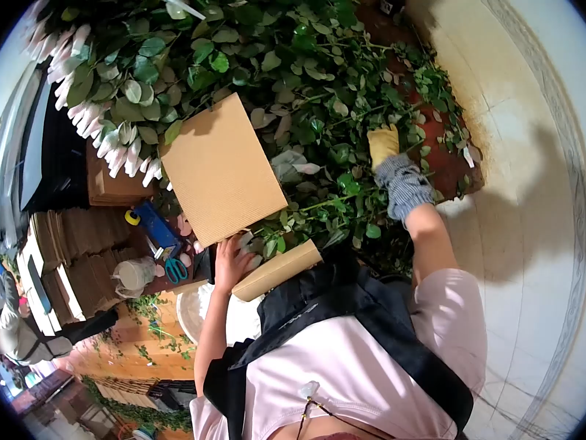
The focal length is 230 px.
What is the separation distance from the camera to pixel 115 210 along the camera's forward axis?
0.601 metres

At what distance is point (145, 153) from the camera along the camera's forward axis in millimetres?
405

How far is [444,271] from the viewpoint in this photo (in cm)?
23.8

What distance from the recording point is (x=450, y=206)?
38.33 inches

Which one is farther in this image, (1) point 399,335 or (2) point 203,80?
(2) point 203,80

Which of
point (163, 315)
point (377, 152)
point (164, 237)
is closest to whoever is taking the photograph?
point (377, 152)

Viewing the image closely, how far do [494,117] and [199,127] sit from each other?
92.7 cm

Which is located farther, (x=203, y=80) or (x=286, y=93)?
(x=286, y=93)

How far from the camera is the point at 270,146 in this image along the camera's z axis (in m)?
0.533

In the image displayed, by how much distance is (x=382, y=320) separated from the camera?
0.683 feet

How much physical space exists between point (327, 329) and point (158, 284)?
0.657 m

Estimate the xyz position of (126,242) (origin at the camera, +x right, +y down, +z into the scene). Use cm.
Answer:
(-56.1, 7.7, 60.6)

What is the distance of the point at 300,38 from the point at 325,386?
57.7 cm

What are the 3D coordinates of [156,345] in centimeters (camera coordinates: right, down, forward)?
(-121.6, 110.2, 149.5)

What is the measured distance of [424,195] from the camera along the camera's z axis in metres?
0.416

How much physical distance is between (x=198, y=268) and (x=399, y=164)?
0.627 m

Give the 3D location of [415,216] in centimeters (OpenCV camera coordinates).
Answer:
(24.6, -0.6, 40.7)

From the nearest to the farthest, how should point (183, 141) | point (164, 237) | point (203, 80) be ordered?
point (203, 80), point (183, 141), point (164, 237)

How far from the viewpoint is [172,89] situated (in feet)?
1.107

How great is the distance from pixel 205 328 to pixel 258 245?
0.801 feet

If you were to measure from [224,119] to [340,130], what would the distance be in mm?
324

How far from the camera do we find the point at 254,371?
0.786 ft

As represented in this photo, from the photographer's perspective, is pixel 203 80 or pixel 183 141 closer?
pixel 203 80
